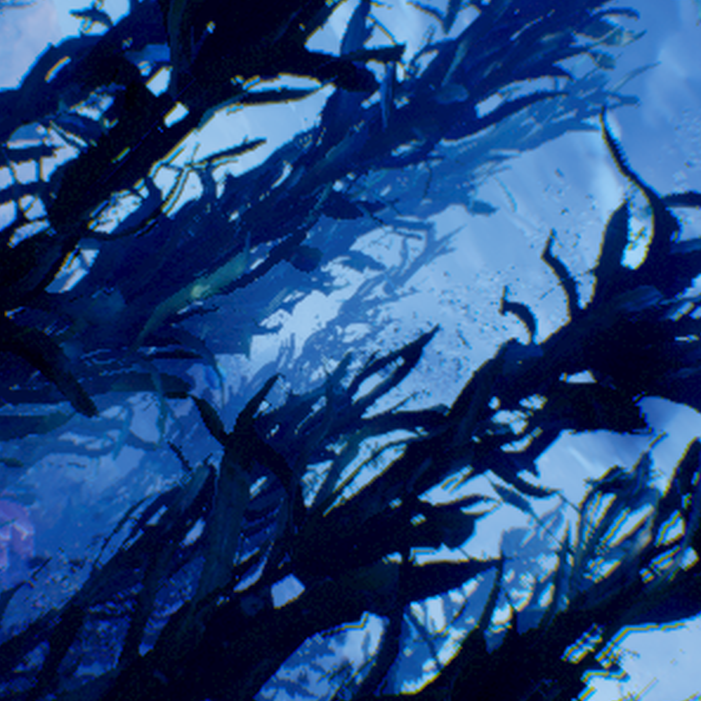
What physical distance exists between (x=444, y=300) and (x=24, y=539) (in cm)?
2242

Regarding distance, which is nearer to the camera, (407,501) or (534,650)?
(534,650)

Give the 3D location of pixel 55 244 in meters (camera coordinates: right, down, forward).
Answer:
(-0.86, -0.31, 2.11)

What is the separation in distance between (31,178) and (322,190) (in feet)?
54.7

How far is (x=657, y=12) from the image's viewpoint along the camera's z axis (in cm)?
1226

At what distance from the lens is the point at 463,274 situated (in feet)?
86.0

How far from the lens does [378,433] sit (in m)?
2.99

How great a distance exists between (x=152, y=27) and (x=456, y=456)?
227 cm

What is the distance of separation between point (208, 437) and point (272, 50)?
8.36 meters

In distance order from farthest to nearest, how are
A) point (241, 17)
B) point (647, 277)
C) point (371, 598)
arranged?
point (647, 277) > point (371, 598) > point (241, 17)

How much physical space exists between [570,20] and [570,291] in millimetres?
2032

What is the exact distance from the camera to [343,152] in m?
3.69

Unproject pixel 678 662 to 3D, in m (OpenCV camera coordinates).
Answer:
(11.22, 10.72, 28.04)

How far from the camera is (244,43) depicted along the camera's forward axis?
2146 millimetres

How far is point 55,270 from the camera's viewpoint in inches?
84.4

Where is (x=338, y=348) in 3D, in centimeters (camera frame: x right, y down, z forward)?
(-21, -6, 1062)

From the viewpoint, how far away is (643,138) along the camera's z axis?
14.4 metres

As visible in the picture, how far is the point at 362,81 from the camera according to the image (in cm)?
237

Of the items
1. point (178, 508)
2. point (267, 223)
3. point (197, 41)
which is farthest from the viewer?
point (267, 223)

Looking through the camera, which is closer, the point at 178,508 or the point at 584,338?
the point at 584,338

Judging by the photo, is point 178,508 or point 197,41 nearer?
point 197,41

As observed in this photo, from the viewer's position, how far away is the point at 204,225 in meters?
3.72

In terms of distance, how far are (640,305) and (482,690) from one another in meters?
1.34
